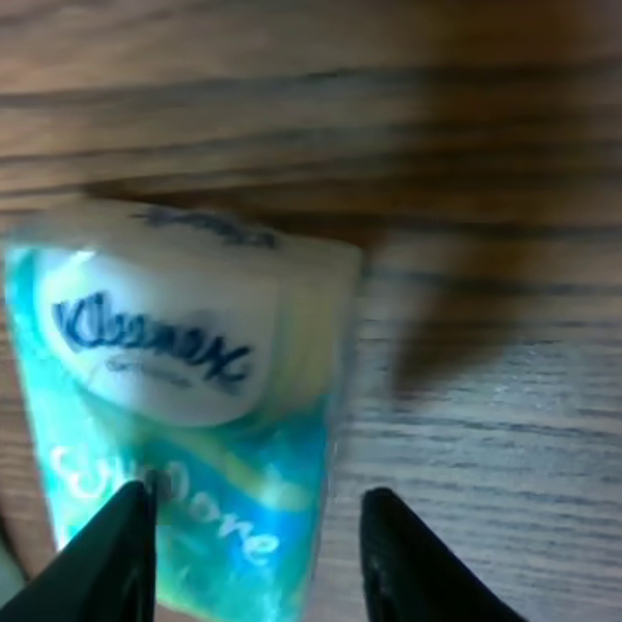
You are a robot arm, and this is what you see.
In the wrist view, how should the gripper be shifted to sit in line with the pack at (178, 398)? That's 1.5cm to the left and 2.3cm up.
